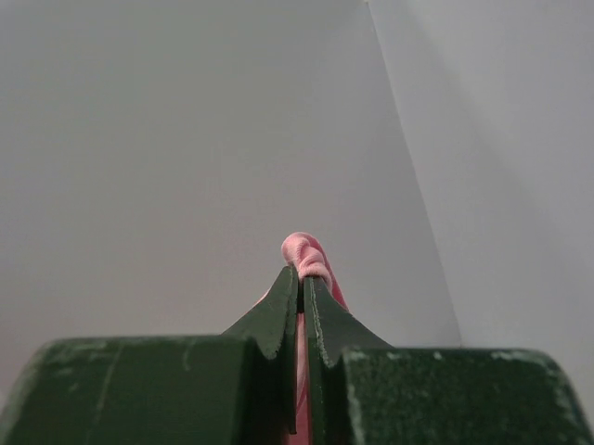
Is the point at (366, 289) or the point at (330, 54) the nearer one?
The point at (330, 54)

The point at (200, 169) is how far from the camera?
Roughly 81.7 centimeters

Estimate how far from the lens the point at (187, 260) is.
Roughly 87.3 centimeters

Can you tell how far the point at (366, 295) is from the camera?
Roughly 93.9 centimeters

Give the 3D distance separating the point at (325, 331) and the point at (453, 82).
Roughly 60.4 centimeters

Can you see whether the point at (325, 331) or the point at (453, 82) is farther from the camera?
The point at (453, 82)

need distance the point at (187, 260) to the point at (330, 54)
Roughly 56.9 centimeters

